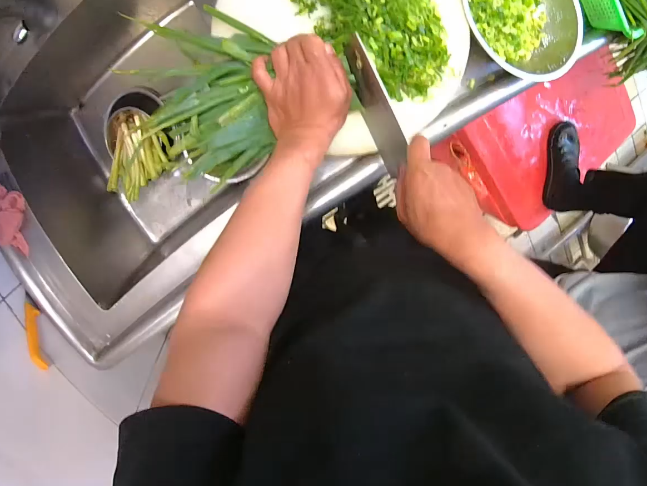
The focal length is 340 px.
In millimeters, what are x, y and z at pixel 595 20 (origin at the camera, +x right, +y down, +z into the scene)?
(541, -469, 428)

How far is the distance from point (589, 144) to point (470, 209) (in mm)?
869

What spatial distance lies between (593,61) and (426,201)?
3.280ft

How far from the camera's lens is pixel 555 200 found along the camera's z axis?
0.829m

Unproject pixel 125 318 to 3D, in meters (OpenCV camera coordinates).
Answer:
(-0.414, 0.154, 0.609)

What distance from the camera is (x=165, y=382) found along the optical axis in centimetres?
22.3

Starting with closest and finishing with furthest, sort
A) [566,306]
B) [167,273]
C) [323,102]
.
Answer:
[566,306] < [323,102] < [167,273]

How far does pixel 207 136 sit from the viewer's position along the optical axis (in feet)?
1.341

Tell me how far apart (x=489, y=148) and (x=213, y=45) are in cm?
72.4

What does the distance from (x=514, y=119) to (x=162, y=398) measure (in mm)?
979

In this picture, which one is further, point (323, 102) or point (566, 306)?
point (323, 102)

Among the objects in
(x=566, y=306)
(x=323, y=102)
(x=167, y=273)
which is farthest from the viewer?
(x=167, y=273)

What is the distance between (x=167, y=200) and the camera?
0.891m

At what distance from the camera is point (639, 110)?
137.5 cm

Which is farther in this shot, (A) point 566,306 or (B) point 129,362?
(B) point 129,362

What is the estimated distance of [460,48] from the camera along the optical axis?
1.326 feet

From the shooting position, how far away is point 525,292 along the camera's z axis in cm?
29.9

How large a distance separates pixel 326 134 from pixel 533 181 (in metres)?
0.756

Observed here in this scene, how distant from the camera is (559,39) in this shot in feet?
1.443

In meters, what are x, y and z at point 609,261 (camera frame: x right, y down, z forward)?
(0.673, 0.055, 0.609)

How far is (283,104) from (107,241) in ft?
2.204

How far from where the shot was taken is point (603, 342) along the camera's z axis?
0.249 m
